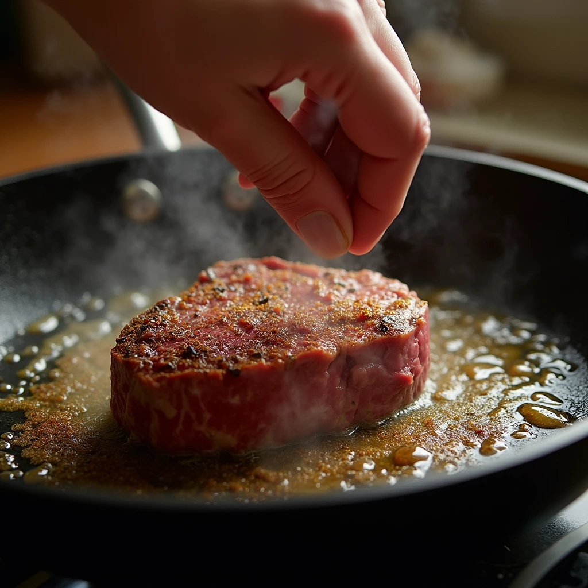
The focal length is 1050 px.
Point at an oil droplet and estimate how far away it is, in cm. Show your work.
Position in the image: (545, 416)
Edge pixels: (517, 410), (572, 422)
Span in the image = sqrt((572 - 517)^2 + (422 - 410)^2) = 56 px
True span ≈ 1.9 cm
Depth = focal length * true span / span in the image = 1050 * 1.9 / 56 = 35.6 cm
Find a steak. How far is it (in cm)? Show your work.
Position in the image: (268, 358)
Edge pixels: (113, 384), (428, 329)
Span in the image = sqrt((428 - 113)^2 + (384 - 329)^2) = 320 px
True span ≈ 10.3 cm
Depth = focal length * true span / span in the image = 1050 * 10.3 / 320 = 33.8 cm
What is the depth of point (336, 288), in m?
0.372
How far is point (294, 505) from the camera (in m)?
0.251
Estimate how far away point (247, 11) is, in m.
0.272
